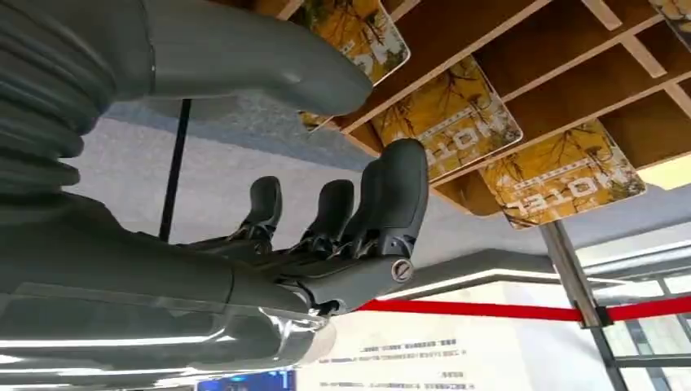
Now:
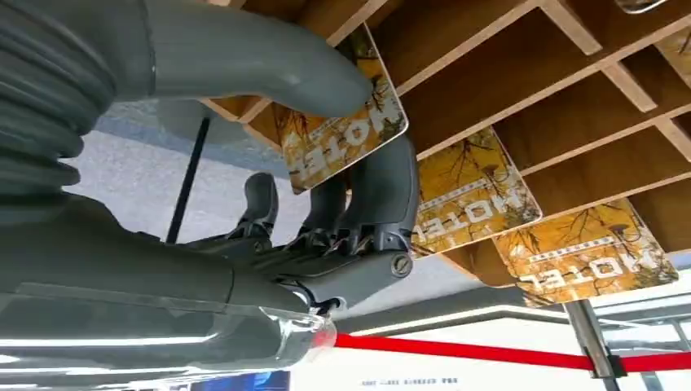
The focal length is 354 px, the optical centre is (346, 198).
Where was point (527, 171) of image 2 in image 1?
[508, 97]
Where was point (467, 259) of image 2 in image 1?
[458, 194]
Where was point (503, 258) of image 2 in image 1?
[491, 189]
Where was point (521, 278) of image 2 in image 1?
[508, 206]
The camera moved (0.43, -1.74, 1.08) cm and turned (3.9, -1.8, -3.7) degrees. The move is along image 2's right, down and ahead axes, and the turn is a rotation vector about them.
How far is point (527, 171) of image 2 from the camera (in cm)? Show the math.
In image 1: (508, 97)
Lens distortion: small
With the camera's turn undone = (508, 97) rotated by (-3.9, 1.8, 3.7) degrees = (524, 132)
Disparity in y = 132 - 171 = -39 px
Pixels from centre = 132 - 198 = -66 px
Depth = (focal length × move down - pixels from centre × move ahead) / disparity = (354 × (-1.74) - (-66) × 1.08) / (-39) = (-615.96 - (-71.28)) / (-39) = -544.68 / (-39) = 14.0 cm
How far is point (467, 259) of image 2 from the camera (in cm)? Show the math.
In image 1: (458, 194)
Lens distortion: small
With the camera's turn undone = (458, 194) rotated by (-3.9, 1.8, 3.7) degrees = (470, 226)
Disparity in y = 226 - 259 = -33 px
Pixels from centre = 226 - 198 = 28 px
Depth = (focal length × move down - pixels from centre × move ahead) / disparity = (354 × (-1.74) - 28 × 1.08) / (-33) = (-615.96 - 30.24) / (-33) = -646.2 / (-33) = 19.6 cm
